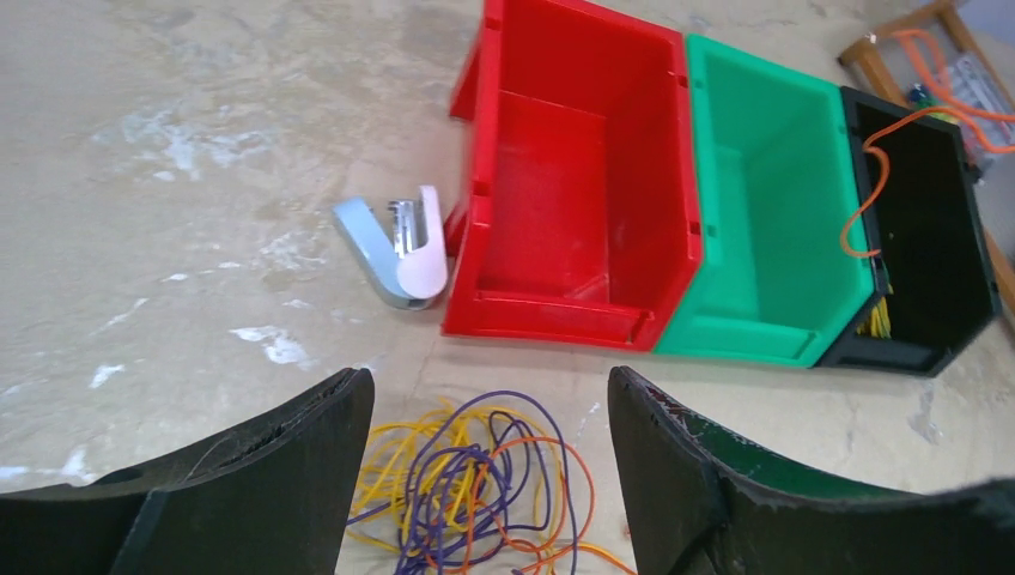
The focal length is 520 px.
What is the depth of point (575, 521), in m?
0.283
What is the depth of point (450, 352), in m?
0.282
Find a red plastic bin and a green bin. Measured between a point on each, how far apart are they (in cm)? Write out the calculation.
Red plastic bin: pixel (572, 228), depth ≈ 32.7 cm
Green bin: pixel (777, 294), depth ≈ 35.0 cm
Gap across the image ≈ 14.9 cm
Depth gap = 35.0 - 32.7 = 2.3 cm
Total distance = sqrt(gap across the image^2 + depth gap^2) = sqrt(14.9^2 + 2.3^2) = 15.1 cm
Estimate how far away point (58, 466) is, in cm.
21.3
